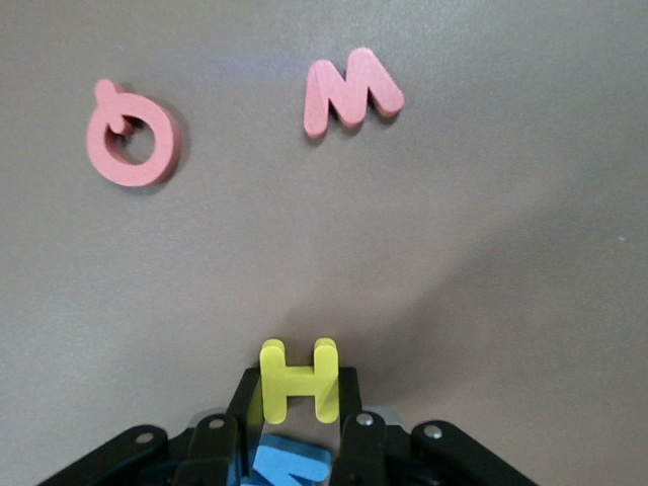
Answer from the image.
Q1. Pixel 122,385 is how far from the camera? Roughly is fine.
A1. Seen from the camera, pixel 122,385 lies at a depth of 16 cm.

Q2. distance from camera to pixel 434,454? Roughly is fine.
A2. The distance between the camera and pixel 434,454 comes out to 10 cm.

Q3. How far does the camera sit from pixel 205,285? Roughly is fine.
A3. The camera depth at pixel 205,285 is 15 cm.

Q4. From the viewpoint of this shot, is pixel 351,404 under 30 cm away?
A4. yes

Q5. At what distance from the camera does pixel 293,32 appear? Roughly is fine.
A5. The camera sees pixel 293,32 at a depth of 14 cm.

Q6. What's the distance between pixel 434,454 and pixel 351,404? Roughly is fine.
A6. distance from pixel 434,454 to pixel 351,404 is roughly 3 cm

Q7. distance from camera to pixel 93,354? Roughly is fine.
A7. The distance between the lens and pixel 93,354 is 16 cm.

